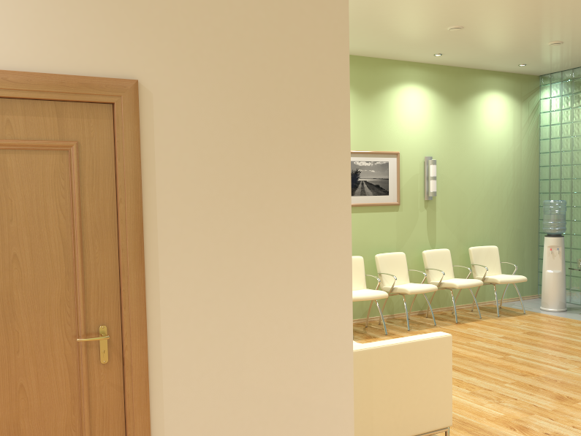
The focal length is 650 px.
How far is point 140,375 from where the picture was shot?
8.77 feet

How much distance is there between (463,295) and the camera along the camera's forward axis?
9.04 m

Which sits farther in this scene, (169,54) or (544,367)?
(544,367)

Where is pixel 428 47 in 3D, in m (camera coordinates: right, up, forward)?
(1.63, 2.01, 7.66)

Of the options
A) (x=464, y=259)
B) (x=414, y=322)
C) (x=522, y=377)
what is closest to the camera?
(x=522, y=377)

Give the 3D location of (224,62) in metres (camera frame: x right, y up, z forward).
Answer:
(-0.28, 0.67, 2.84)

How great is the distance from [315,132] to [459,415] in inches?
107

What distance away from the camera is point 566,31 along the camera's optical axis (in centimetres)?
699

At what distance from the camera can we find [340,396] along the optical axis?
10.4 feet

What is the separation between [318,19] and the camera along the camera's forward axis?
3.06 m

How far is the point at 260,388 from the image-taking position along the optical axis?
2.96m

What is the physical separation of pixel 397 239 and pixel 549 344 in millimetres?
2385

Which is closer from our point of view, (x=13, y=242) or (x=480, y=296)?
(x=13, y=242)

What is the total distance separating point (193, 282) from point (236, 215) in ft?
1.15

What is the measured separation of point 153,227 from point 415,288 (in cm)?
546

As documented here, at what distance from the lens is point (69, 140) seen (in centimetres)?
255

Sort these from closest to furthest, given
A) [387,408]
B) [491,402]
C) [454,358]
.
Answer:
[387,408], [491,402], [454,358]

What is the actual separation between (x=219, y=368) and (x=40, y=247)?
92 cm

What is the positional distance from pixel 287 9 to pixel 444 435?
2.96 metres

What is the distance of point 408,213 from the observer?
28.0 feet

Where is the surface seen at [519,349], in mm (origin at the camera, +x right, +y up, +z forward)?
(2376, -1366, 6619)

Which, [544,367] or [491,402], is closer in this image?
[491,402]

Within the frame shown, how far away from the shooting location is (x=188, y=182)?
2777 mm
